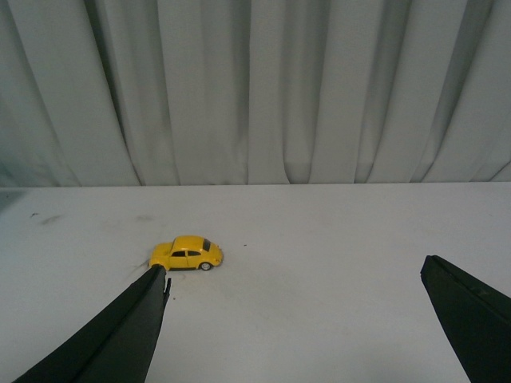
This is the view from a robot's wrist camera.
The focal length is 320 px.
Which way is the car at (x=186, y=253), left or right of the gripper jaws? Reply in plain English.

For alignment with the car at (x=186, y=253), the direction of travel is left.

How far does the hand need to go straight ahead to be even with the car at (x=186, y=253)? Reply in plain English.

In the gripper's forward direction, the gap from the tips to the car at (x=186, y=253) measures 23.5 centimeters.

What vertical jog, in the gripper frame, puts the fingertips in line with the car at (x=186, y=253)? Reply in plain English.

The gripper's vertical error to the car at (x=186, y=253), expressed in its own frame, is 19.5 centimeters down.

